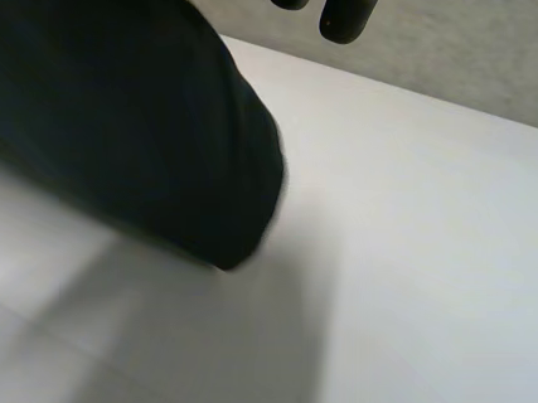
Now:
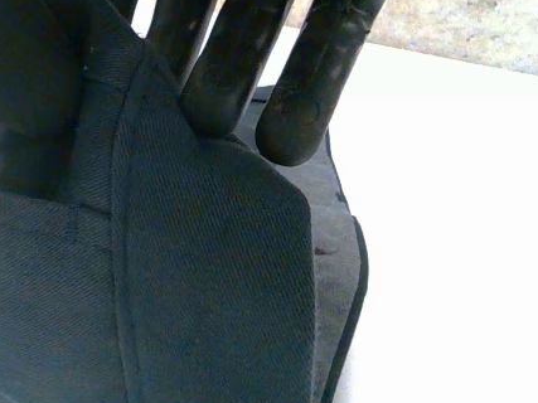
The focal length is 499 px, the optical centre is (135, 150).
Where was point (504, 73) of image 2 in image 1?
[362, 79]
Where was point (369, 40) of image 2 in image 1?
[251, 41]
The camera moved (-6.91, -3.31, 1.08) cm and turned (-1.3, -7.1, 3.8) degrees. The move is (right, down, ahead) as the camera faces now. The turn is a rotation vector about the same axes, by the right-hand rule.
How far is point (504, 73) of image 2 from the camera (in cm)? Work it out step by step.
In image 1: (362, 79)
Lens distortion: too large to triangulate
Depth by eye ≈ 53.0 cm
